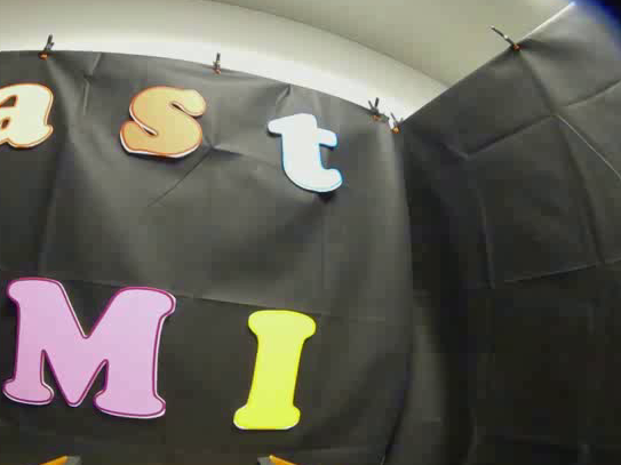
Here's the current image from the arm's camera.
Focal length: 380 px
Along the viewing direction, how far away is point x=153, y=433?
Approx. 614 mm
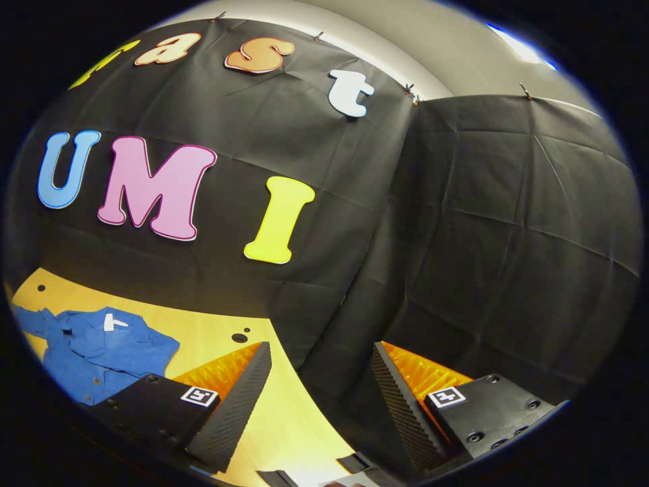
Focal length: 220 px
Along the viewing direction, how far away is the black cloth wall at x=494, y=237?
Approx. 554 mm
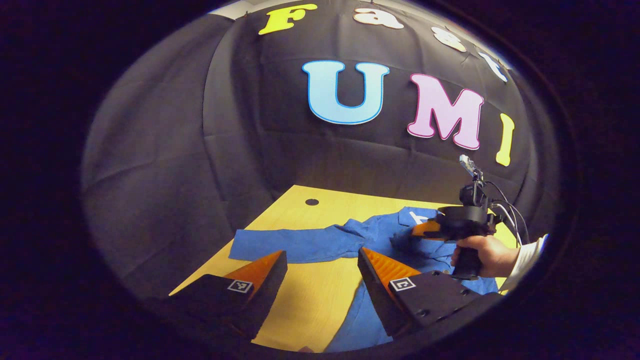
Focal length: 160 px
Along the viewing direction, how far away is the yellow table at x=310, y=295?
Approx. 249 mm
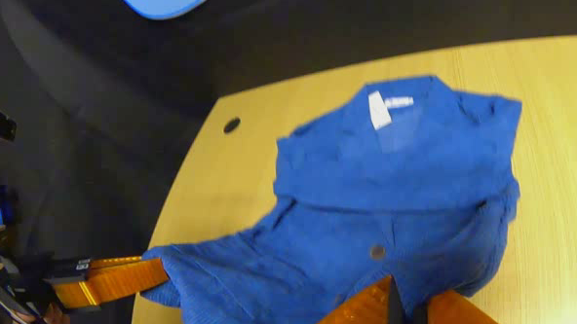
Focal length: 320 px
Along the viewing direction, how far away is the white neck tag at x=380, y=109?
Approx. 564 mm
